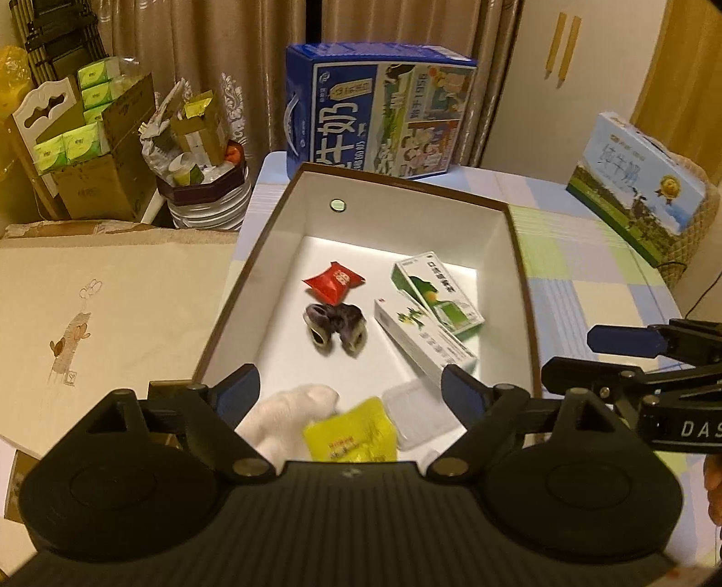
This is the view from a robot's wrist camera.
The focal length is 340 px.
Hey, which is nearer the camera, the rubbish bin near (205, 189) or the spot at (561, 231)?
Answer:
Depth-wise, of the rubbish bin near (205, 189) and the spot at (561, 231), the nearer is the spot at (561, 231).
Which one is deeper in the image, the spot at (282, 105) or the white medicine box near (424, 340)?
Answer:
Measured from the camera, the farther of the white medicine box near (424, 340) and the spot at (282, 105) is the spot at (282, 105).
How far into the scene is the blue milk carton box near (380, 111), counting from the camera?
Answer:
In camera coordinates, the blue milk carton box near (380, 111) has a depth of 41.8 centimetres.
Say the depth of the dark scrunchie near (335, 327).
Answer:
From the viewpoint of this photo, the dark scrunchie near (335, 327) is 34.3 centimetres away.
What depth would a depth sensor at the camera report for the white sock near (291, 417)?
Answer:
The camera sees the white sock near (291, 417) at a depth of 23.4 centimetres.
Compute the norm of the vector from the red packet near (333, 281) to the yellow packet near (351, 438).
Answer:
The actual distance between the red packet near (333, 281) and the yellow packet near (351, 438) is close to 17.6 centimetres.
